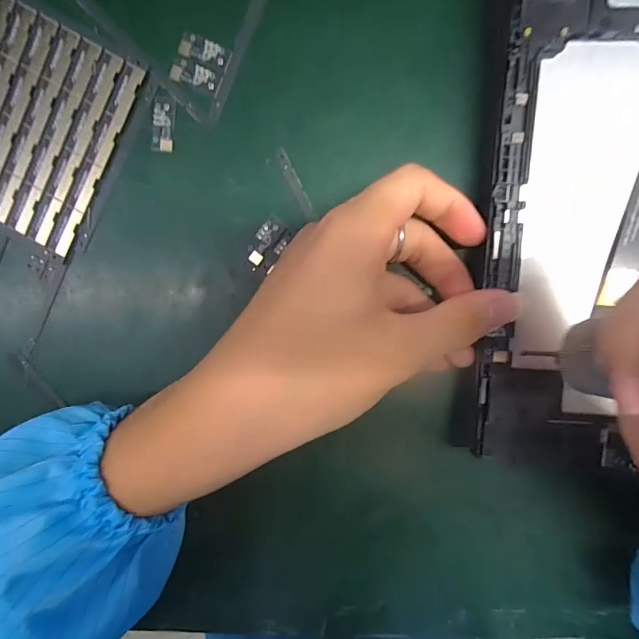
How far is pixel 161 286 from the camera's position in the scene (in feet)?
0.742

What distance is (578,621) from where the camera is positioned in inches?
9.14

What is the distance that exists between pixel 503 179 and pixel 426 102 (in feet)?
0.186

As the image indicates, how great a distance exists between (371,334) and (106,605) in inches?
5.67

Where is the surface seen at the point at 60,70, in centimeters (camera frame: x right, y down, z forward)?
(-13.1, -12.5, 21.9)

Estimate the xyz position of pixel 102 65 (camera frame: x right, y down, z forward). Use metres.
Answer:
(-0.108, -0.126, 0.217)

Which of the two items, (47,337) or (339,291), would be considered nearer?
(339,291)

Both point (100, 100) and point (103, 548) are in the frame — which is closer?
point (103, 548)

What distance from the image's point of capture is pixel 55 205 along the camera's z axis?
0.727ft

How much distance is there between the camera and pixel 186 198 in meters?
0.224

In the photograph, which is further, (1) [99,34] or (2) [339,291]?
(1) [99,34]

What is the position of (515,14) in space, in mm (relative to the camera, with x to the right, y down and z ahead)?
(81, -126, 189)

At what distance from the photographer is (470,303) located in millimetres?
177

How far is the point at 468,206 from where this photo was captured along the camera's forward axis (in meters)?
0.196

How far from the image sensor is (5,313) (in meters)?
0.229

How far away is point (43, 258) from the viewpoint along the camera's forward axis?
0.225m

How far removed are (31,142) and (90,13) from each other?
69mm

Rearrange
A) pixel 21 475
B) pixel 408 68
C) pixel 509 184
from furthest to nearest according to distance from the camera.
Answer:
pixel 408 68 → pixel 509 184 → pixel 21 475

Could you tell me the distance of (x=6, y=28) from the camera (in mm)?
219

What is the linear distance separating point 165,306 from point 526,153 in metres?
0.187

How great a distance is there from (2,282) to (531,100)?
10.77 inches

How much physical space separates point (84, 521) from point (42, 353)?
0.122 meters

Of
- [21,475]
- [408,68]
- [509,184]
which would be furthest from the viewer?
[408,68]
